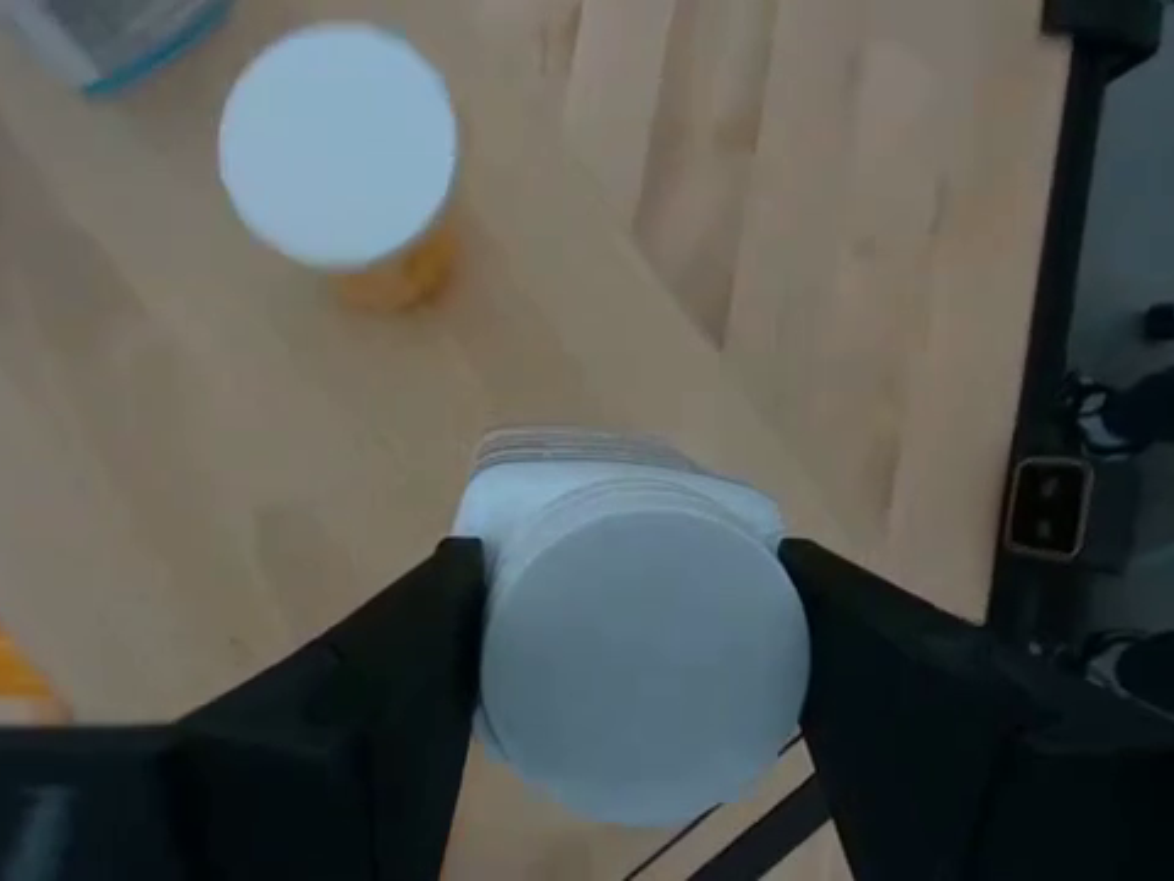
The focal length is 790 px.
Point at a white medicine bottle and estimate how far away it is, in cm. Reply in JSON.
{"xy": [634, 659], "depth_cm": 9.0}
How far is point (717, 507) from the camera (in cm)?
9.4
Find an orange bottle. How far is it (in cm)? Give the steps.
Pixel: (343, 167)
Opposite edges: (221, 166), (456, 166)
Apparent span = 456 - 221 = 235 px
Actual span ≈ 4.4 cm
Depth = focal length * actual span / apparent span = 790 * 4.4 / 235 = 14.8 cm
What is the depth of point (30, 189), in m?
0.21
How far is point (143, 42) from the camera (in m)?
0.20
